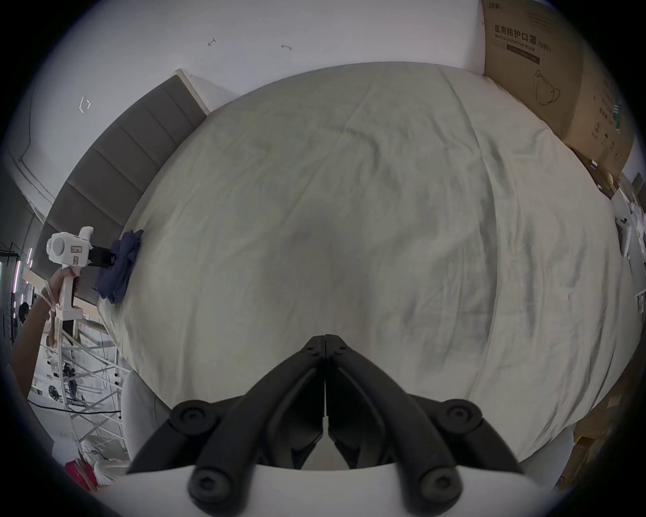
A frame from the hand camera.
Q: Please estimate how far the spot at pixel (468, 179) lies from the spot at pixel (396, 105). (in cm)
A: 22.8 centimeters
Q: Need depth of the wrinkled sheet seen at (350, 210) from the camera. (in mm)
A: 196 millimeters
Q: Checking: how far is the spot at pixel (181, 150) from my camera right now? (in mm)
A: 555 millimeters
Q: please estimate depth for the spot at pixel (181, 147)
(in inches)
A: 23.4 inches
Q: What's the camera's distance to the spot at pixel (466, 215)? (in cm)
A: 15.9 centimeters
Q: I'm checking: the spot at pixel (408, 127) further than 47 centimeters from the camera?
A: no
